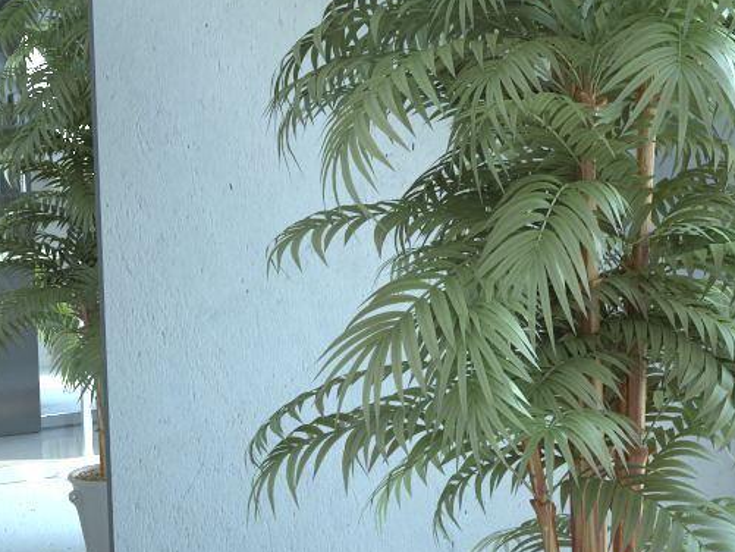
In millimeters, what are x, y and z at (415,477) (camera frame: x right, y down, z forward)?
(108, 457, 2994)

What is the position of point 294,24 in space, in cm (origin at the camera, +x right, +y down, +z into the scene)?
(-16, -54, 278)

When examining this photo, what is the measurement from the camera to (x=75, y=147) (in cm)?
257

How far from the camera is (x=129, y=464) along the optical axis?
8.69 feet

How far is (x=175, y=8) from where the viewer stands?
2.64m

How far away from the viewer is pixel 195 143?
8.80ft

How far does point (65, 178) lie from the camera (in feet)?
8.41

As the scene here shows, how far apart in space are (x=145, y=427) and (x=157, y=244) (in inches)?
14.8

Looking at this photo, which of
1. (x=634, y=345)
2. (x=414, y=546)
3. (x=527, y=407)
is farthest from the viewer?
(x=414, y=546)

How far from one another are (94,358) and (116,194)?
0.34 meters

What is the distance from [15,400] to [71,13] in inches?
30.5

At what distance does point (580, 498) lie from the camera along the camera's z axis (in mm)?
1733

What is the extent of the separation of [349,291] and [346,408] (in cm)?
26

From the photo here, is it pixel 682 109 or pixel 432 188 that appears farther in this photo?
pixel 432 188

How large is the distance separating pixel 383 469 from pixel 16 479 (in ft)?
2.73

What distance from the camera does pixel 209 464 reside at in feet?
8.97

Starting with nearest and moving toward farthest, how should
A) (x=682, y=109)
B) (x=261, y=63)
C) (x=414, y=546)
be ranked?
(x=682, y=109) → (x=261, y=63) → (x=414, y=546)

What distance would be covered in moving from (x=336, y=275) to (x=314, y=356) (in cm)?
18

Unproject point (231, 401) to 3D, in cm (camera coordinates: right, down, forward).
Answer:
(-29, 27, 275)

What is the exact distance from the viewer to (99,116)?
2.57 metres

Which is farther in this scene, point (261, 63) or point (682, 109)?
point (261, 63)

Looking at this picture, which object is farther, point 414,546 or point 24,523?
point 414,546

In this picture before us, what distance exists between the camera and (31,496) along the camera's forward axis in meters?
2.56
